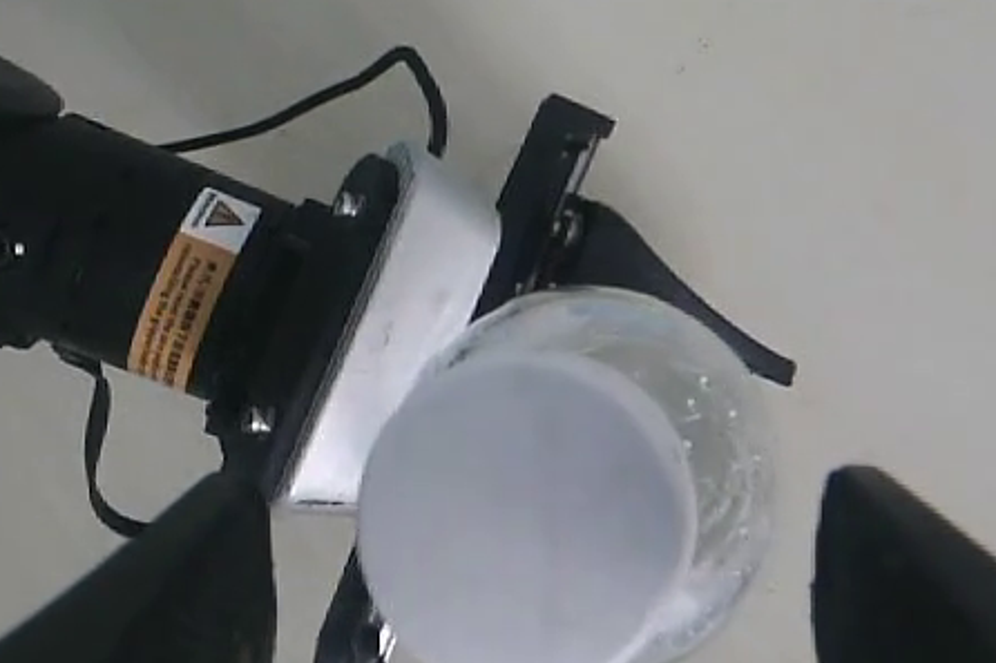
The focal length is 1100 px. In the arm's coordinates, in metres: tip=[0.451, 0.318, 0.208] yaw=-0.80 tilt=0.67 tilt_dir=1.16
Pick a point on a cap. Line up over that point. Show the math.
Cap: at (528, 525)
Spot straight below the gripper: (550, 558)
Error right in the image: about -0.001 m
Error up in the image: about 0.004 m
Image right, in the arm's axes = (cos(yaw), sin(yaw)) = (cos(-0.80), sin(-0.80)) = (0.697, -0.717)
Image up, in the arm's axes = (-sin(yaw), cos(yaw)) = (0.717, 0.697)
Move = error right * image right + error up * image up = -0.001 * (0.697, -0.717) + 0.004 * (0.717, 0.697) = (0.002, 0.004) m
Goal = tip + move = (0.451, 0.318) + (0.002, 0.004) = (0.453, 0.322) m
Distance to move = sqrt(0.002^2 + 0.004^2) = 0.004 m
Lined up already (within 0.02 m)? 0.004 < 0.02, so yes
